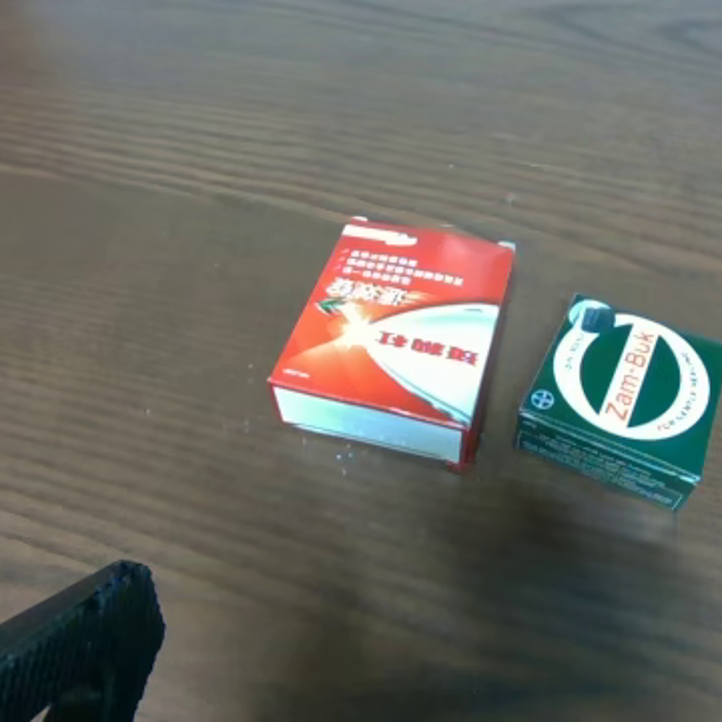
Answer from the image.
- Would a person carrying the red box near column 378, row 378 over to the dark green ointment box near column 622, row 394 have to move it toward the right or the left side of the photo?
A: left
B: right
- B
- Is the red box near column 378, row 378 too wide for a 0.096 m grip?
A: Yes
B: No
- B
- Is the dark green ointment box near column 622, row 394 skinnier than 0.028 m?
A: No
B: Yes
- A
